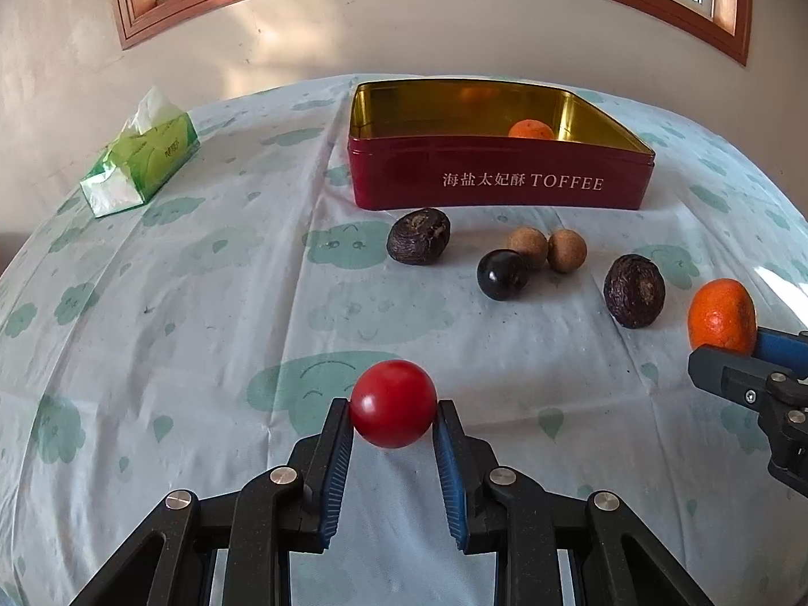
breadth of the small red tomato at (x=394, y=398):
2.7 cm
est. distance the small red tomato at (x=394, y=398) to the dark fruit at (x=634, y=285):
13.4 cm
the dark fruit at (x=634, y=285) depth from viewpoint:
14.5 cm
